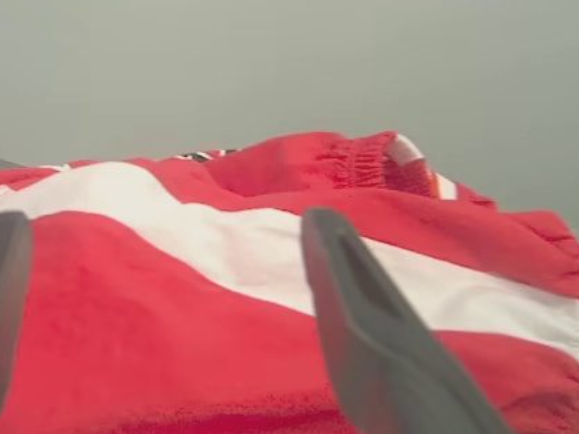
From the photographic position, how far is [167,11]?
70.9 centimetres

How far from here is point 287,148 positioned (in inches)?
13.02

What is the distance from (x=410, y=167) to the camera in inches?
12.25

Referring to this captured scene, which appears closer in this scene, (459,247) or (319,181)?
(459,247)

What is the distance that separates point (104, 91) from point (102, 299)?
1.990ft

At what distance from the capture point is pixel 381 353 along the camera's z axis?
0.082 meters

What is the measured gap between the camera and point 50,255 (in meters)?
0.238

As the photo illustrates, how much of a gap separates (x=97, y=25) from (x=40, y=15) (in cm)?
7.7

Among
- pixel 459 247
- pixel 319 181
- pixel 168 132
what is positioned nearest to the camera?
pixel 459 247

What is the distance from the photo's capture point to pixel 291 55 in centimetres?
69.8

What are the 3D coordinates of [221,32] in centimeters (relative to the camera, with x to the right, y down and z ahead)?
(-7.2, -19.5, 70.6)

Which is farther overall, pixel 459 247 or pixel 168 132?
pixel 168 132

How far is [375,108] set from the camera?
2.313 feet

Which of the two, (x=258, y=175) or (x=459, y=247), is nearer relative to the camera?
(x=459, y=247)

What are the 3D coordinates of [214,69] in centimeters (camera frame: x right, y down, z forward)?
(-8.1, -16.0, 72.9)

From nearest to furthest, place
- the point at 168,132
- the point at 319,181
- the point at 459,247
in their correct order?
the point at 459,247 → the point at 319,181 → the point at 168,132

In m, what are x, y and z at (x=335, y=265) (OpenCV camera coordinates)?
(0.006, 0.007, 0.096)

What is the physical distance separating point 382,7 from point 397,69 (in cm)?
6.2

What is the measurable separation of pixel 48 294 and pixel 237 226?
7.7 cm

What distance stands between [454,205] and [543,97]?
44.0 cm

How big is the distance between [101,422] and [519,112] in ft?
1.859

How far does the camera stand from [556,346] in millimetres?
241

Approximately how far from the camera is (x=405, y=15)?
2.130 feet
